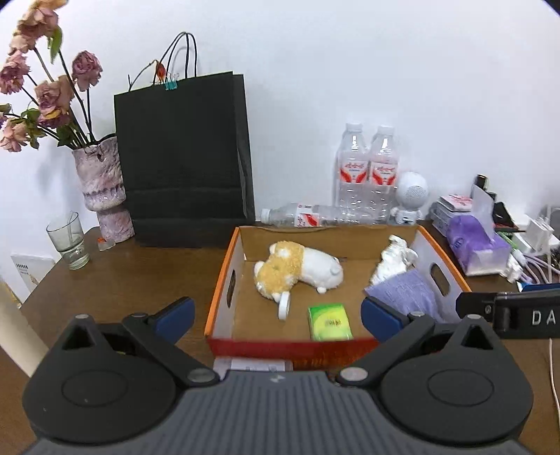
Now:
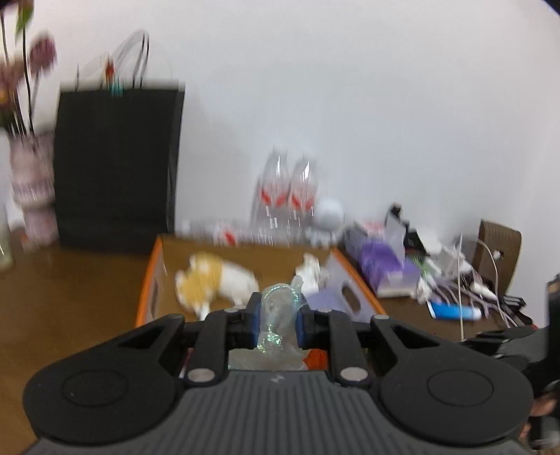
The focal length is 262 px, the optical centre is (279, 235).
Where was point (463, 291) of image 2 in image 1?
[552, 268]
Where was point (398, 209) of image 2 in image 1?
[483, 181]
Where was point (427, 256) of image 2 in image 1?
[516, 230]
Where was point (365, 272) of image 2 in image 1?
[454, 250]
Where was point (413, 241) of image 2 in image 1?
[501, 215]
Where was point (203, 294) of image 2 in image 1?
[282, 283]
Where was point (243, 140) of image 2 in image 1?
[314, 119]
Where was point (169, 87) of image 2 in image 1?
[224, 72]
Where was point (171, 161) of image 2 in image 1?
[240, 148]
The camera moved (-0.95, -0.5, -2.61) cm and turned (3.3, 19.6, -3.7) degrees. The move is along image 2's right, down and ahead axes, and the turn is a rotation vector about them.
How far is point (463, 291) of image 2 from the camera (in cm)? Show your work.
Match in image 1: (552, 268)
Lens distortion: too large to triangulate
Estimated depth ≈ 58.7 cm
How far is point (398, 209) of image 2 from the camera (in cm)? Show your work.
Match in image 1: (483, 181)
Lens distortion: too large to triangulate
Estimated depth ≈ 68.9 cm
